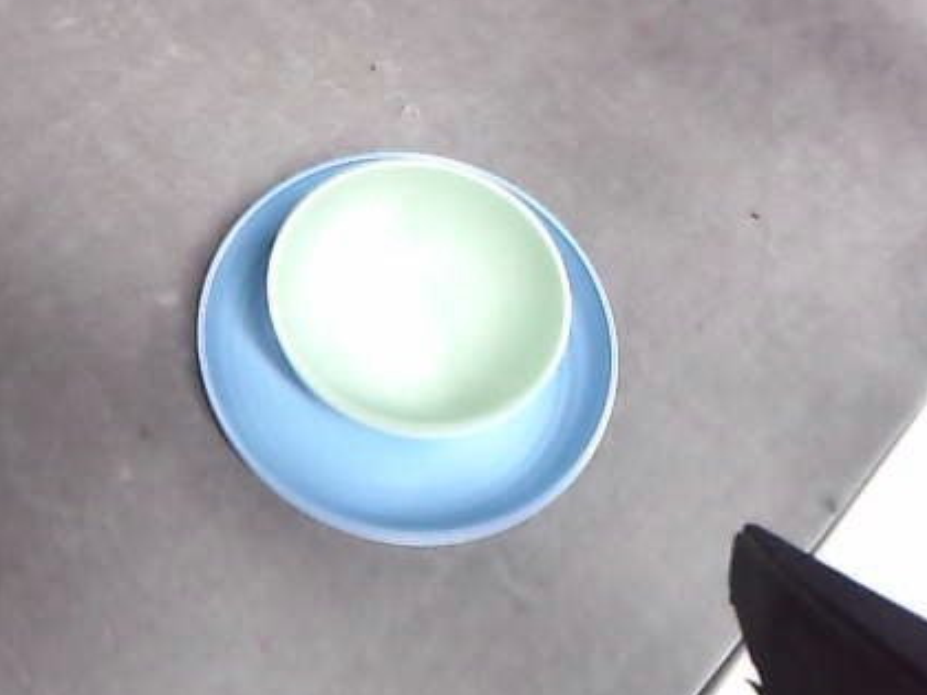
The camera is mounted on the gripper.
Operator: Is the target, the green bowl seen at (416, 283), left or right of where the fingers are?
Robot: right
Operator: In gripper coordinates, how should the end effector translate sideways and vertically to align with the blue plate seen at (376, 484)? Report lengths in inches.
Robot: right 0.1, down 6.4
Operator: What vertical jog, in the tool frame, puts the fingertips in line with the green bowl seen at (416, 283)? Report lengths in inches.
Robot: down 3.4
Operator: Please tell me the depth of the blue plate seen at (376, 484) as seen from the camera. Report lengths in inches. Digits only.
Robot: 18.1
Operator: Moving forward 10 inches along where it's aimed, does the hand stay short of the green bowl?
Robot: Yep
